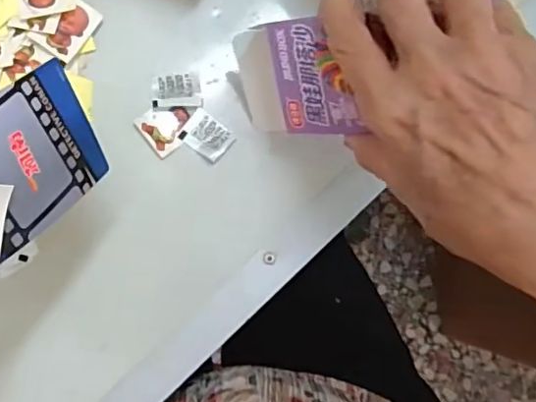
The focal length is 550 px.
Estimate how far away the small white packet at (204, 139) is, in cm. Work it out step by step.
Edges: (186, 121), (225, 153)
Physical span ≈ 3.1 cm
Span in the image = sqrt((225 - 186)^2 + (153 - 121)^2) = 50 px
Depth = focal length * physical span / span in the image = 550 * 3.1 / 50 = 34.1 cm
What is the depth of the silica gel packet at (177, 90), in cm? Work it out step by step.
Edges: (152, 90), (201, 90)
Physical span ≈ 3.1 cm
Span in the image = 201 - 152 = 49 px
Depth = focal length * physical span / span in the image = 550 * 3.1 / 49 = 34.8 cm
